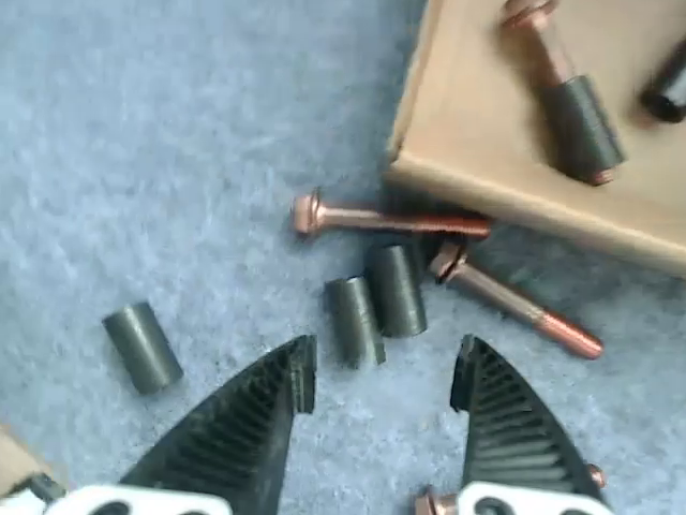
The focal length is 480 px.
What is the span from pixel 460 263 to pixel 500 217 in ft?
0.110

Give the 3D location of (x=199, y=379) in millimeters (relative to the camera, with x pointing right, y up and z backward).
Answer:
(-63, -49, -195)

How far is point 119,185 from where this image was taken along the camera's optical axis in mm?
195

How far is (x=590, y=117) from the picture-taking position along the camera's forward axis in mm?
170

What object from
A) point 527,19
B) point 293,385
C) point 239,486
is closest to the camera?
point 239,486

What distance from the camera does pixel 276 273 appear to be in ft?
0.633

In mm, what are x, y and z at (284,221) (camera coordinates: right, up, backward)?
(-29, 15, -192)

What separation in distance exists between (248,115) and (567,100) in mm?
120

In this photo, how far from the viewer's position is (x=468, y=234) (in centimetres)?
18.5

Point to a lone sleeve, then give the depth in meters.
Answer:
(143, 346), 0.183 meters

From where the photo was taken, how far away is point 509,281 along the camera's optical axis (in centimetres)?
18.9

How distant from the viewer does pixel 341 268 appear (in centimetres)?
19.2

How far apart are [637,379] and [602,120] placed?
99 millimetres

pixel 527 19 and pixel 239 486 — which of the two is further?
pixel 527 19

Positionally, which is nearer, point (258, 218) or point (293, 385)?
point (293, 385)

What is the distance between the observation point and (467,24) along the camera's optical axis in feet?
0.620

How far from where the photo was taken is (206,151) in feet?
0.635

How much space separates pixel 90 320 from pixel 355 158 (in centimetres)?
12.5
